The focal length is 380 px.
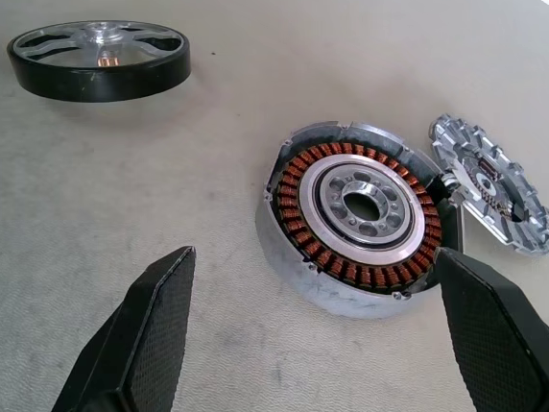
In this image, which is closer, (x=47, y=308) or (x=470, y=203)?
(x=47, y=308)

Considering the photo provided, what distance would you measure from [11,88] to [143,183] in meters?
0.09

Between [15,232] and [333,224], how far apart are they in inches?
4.95

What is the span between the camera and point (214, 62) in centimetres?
22.9

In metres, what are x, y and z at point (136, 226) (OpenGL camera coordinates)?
(-0.057, -0.008, -0.157)

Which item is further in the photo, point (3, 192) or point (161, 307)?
point (3, 192)

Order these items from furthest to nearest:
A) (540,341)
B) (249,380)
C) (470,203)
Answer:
(470,203) → (249,380) → (540,341)

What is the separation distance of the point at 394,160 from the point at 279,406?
128 mm

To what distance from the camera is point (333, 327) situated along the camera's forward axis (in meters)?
0.15

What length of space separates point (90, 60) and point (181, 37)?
5.1 cm

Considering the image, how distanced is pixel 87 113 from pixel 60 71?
2.4cm

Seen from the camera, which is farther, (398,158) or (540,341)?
(398,158)

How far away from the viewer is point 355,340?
14.6cm

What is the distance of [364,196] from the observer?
178mm

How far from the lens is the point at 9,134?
0.553 feet

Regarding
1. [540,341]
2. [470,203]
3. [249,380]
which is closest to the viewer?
[540,341]

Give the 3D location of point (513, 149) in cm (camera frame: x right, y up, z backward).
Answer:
(15.6, 3.7, -24.6)

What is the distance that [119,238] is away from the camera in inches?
6.01

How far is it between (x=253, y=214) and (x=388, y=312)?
0.07m

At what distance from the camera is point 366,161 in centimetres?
18.5

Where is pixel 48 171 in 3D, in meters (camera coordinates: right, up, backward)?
(-0.098, 0.015, -0.163)

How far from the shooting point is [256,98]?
8.54 inches

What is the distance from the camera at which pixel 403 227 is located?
0.544ft
